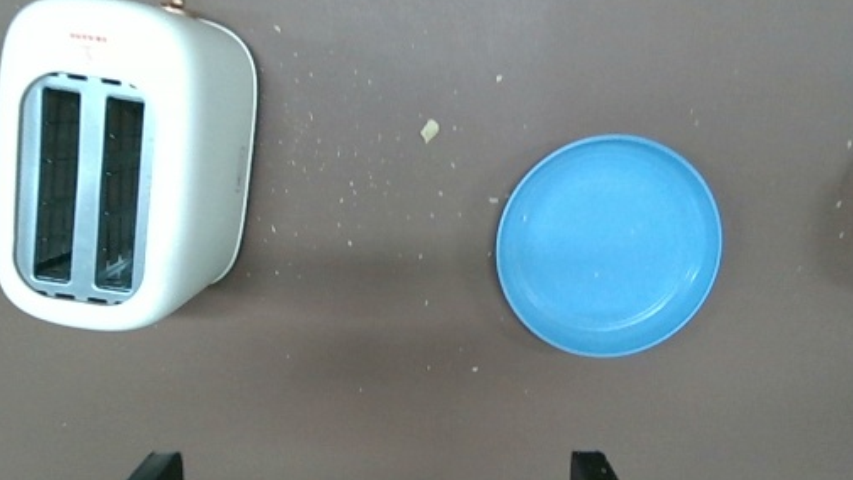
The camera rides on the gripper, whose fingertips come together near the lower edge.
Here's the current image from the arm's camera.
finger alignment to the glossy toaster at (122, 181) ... left by 7.9 inches, up by 2.4 inches
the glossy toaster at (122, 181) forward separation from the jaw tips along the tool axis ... 11.9 inches
